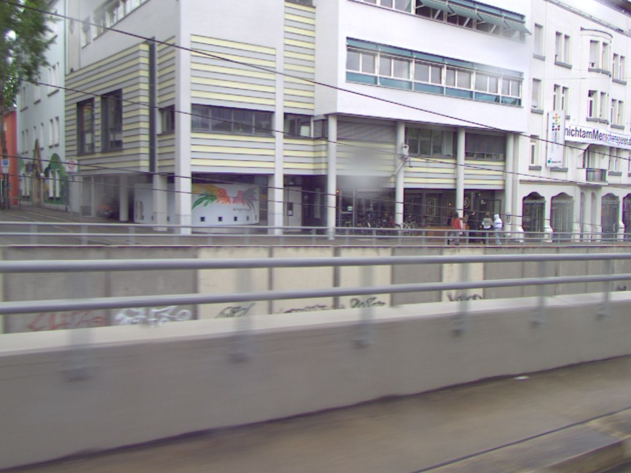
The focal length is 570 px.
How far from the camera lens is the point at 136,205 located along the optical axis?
29.3 metres

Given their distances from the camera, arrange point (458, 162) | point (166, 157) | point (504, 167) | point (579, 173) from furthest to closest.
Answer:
point (579, 173), point (504, 167), point (458, 162), point (166, 157)

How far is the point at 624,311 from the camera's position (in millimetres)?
6188

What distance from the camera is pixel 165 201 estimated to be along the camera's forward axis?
2805cm

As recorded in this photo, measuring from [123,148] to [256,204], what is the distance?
7.71m

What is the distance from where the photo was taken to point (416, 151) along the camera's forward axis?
108ft

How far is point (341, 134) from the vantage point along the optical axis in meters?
29.5

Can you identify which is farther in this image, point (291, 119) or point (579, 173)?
point (579, 173)

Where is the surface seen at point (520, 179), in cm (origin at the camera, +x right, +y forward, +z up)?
(1305, 3846, 355)

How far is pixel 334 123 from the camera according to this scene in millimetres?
29099

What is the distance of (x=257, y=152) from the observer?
88.8 ft

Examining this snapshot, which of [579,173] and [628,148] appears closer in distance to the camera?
[579,173]

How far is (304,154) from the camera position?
28899 mm

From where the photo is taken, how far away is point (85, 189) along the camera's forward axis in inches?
1439

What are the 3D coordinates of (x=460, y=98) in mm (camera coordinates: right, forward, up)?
(8114, 33426, 7535)

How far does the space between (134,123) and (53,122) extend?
19.9 metres

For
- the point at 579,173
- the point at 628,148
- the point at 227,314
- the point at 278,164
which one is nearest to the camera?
the point at 227,314

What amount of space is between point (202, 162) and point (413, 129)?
53.7 ft

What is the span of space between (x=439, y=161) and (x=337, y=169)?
25.5 ft

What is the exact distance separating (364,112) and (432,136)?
7.47 meters

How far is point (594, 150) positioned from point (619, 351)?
4426cm

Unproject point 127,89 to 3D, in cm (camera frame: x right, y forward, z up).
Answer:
(-905, 2664, 678)

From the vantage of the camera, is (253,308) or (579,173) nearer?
(253,308)
